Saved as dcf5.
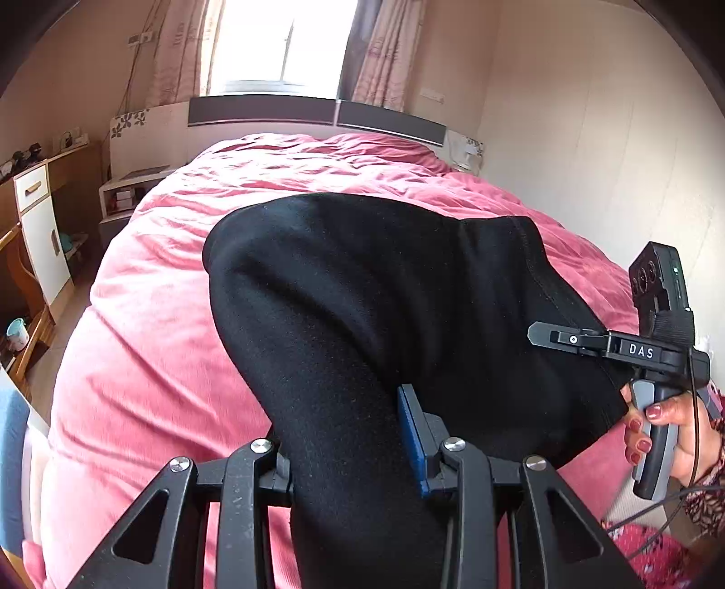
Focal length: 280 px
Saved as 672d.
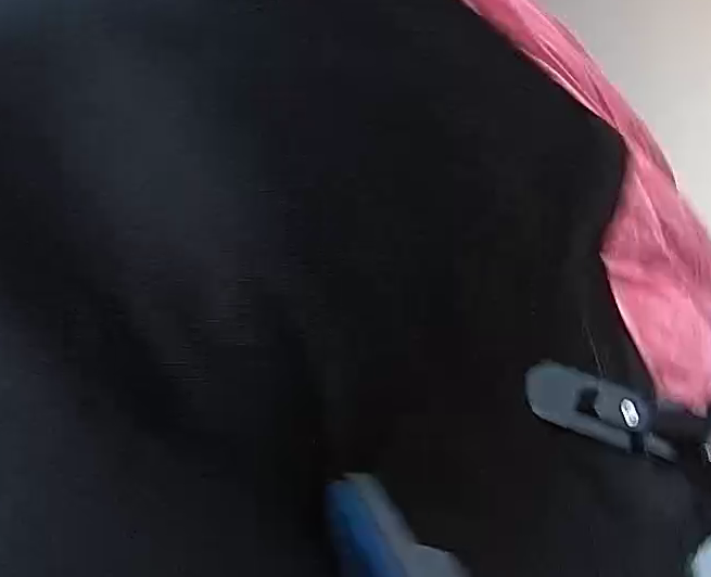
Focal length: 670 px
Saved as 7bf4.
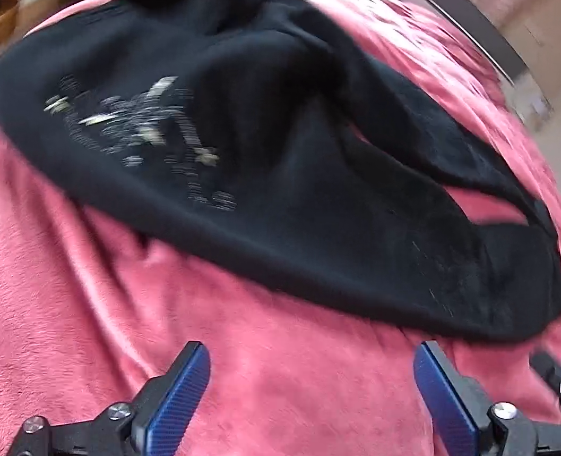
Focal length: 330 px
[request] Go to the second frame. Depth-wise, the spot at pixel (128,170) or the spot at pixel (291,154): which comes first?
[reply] Of the spot at pixel (291,154) and the spot at pixel (128,170), the one nearer the lens is the spot at pixel (128,170).
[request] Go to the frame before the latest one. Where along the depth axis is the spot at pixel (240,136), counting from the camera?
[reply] Relative to the camera, the spot at pixel (240,136) sits at a depth of 14.2 centimetres.
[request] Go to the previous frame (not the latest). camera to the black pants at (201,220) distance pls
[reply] The distance between the camera and the black pants at (201,220) comes out to 12.8 centimetres.
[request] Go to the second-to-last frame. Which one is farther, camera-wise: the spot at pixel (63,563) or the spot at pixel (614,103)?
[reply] Comparing the spot at pixel (63,563) with the spot at pixel (614,103), the object at greater depth is the spot at pixel (614,103).
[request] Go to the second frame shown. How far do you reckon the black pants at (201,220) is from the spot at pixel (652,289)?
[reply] The distance separating the black pants at (201,220) and the spot at pixel (652,289) is roughly 55.2 centimetres.
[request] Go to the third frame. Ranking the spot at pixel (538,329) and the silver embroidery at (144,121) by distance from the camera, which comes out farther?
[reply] Of the pair the spot at pixel (538,329) and the silver embroidery at (144,121), the one farther out is the spot at pixel (538,329).
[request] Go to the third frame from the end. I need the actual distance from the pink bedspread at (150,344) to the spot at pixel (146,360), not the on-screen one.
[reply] Between the pink bedspread at (150,344) and the spot at pixel (146,360), the distance is 2.0 centimetres.
